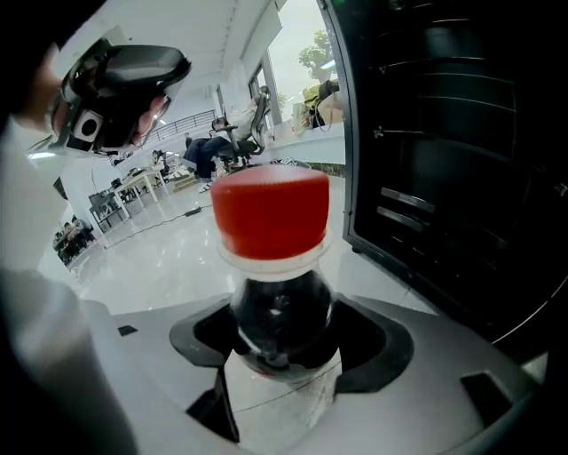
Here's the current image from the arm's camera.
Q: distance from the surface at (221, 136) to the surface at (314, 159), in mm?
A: 1094 millimetres.
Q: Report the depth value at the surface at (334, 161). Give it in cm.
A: 92.4 centimetres.
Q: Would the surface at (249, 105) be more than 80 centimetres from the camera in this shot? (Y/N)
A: Y.
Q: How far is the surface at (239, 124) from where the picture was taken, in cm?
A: 123.3 centimetres.
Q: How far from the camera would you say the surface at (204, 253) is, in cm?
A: 42.2 centimetres.
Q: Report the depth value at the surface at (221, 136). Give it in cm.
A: 127.8 centimetres.
